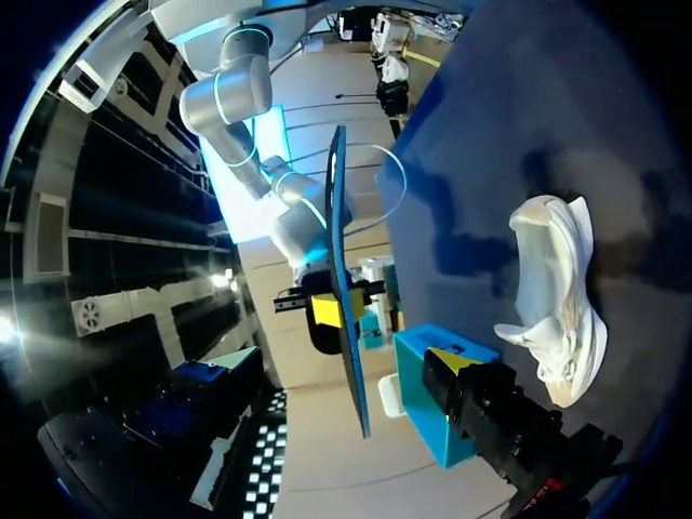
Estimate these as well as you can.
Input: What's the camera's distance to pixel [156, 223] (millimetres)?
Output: ~3764 millimetres
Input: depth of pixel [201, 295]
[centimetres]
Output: ~520.4 centimetres
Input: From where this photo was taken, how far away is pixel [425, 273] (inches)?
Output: ~28.2 inches
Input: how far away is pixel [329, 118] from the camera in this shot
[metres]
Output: ~2.030 metres
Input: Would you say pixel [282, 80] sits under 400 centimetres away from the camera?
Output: Yes
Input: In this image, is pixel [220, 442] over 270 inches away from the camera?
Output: No
